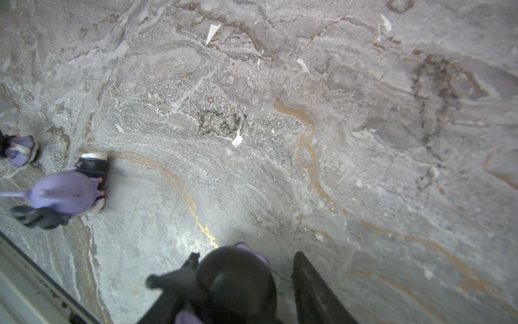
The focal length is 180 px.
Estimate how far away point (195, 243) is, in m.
0.121
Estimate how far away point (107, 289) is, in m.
0.132
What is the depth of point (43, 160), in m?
0.183
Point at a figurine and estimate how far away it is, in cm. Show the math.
Pixel: (67, 195)
Endpoints: (52, 173), (73, 217)
Size in the image = √((73 − 52)² + (217 − 173)²) = 49 px
Actual size ≈ 3.2 cm
Distance = focal length × actual size / size in the image = 180 × 3.2 / 49 = 11.8 cm
